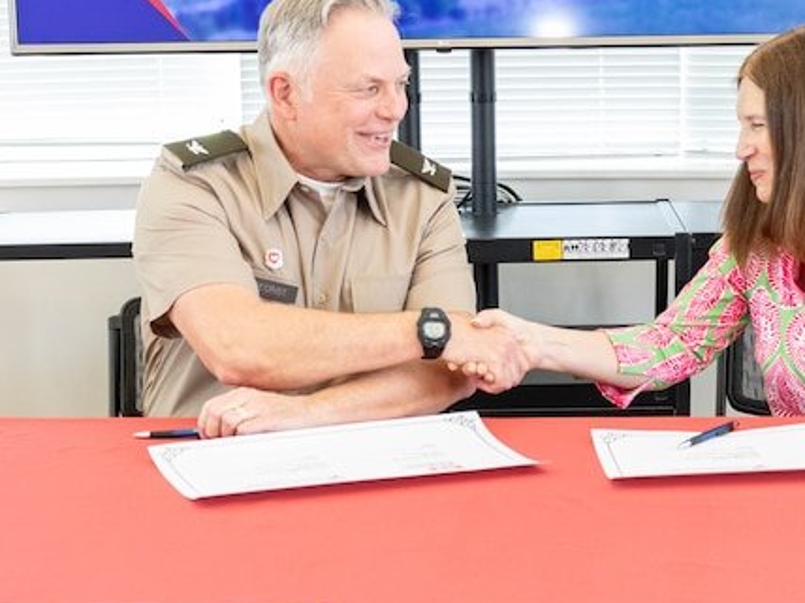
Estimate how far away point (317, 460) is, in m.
1.874
